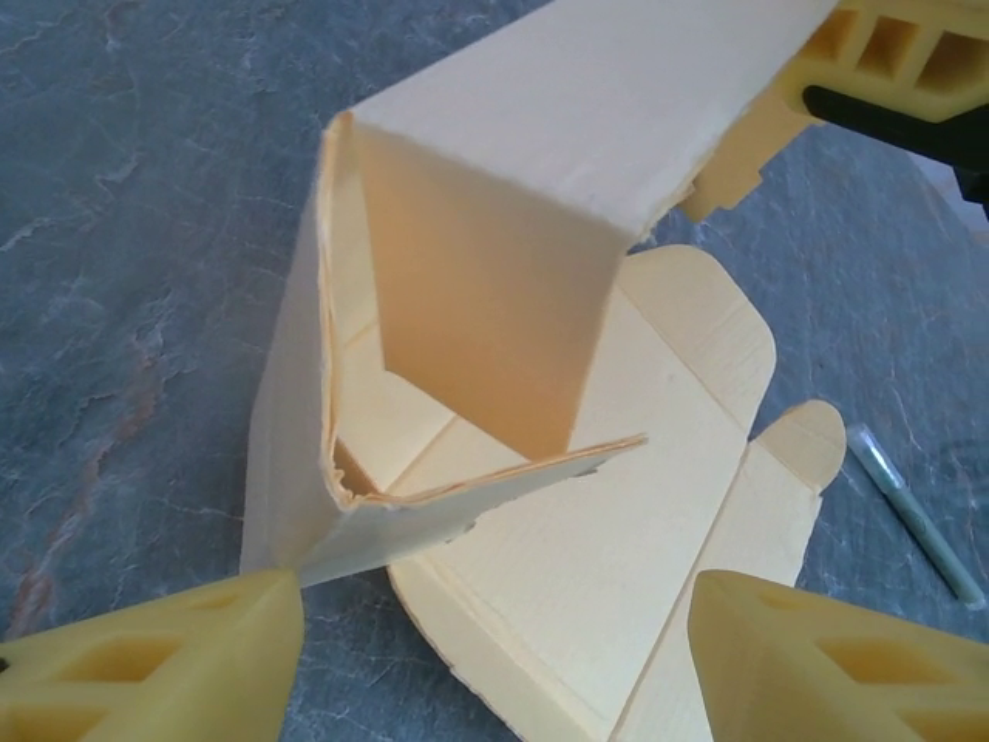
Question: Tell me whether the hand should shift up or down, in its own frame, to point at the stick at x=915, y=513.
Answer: down

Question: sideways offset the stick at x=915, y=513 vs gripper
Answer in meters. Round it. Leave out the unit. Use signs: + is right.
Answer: 0.22

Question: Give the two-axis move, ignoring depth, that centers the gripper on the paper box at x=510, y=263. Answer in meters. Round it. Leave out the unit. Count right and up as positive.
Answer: (0.00, 0.05)

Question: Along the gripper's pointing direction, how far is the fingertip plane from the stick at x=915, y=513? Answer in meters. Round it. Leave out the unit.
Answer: 0.19

